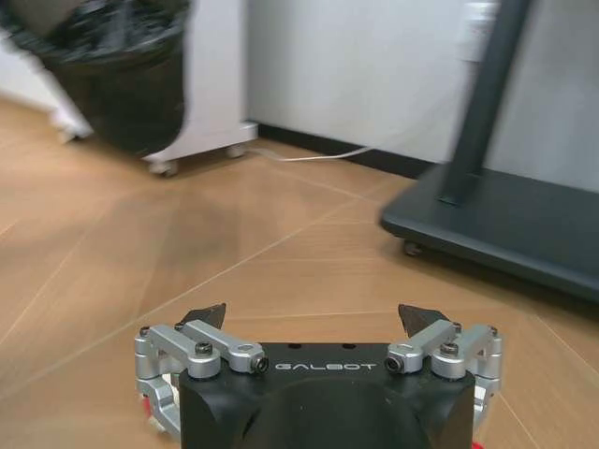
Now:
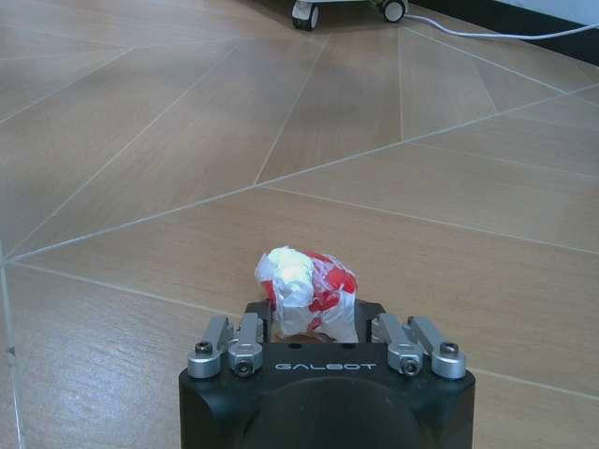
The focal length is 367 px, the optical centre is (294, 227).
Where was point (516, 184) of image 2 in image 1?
[319, 275]
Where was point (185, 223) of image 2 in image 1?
[84, 362]
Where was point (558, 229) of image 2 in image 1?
[342, 301]
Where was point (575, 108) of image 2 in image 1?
[362, 207]
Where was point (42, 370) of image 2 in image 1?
out of view
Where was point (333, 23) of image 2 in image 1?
[188, 167]
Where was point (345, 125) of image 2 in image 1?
[201, 256]
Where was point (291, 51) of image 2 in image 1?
[156, 199]
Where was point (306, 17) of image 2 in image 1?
[165, 170]
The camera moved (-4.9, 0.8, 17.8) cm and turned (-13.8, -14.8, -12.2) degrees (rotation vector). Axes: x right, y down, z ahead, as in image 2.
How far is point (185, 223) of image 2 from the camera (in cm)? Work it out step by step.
Same point in image 1: (84, 362)
Lens distortion: small
Without the rotation = (84, 362) rotated by (13.8, 14.8, 12.2) degrees = (190, 229)
Disparity in y = 229 - 223 = 6 px, too small to triangulate
Depth by eye: about 29.9 cm
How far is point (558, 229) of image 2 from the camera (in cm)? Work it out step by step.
Same point in image 1: (342, 301)
Lens distortion: small
Without the rotation = (342, 301) rotated by (13.8, 14.8, 12.2) degrees = (433, 233)
Disparity in x = 433 - 558 = -125 px
Pixels from centre = 433 - 294 = 139 px
Depth = (focal length * move right - pixels from centre * move ahead) / disparity = (367 * (-4.9) - 139 * 17.8) / (-125) = (-1798.3 - 2474.2) / (-125) = -4272.5 / (-125) = 34.2 cm
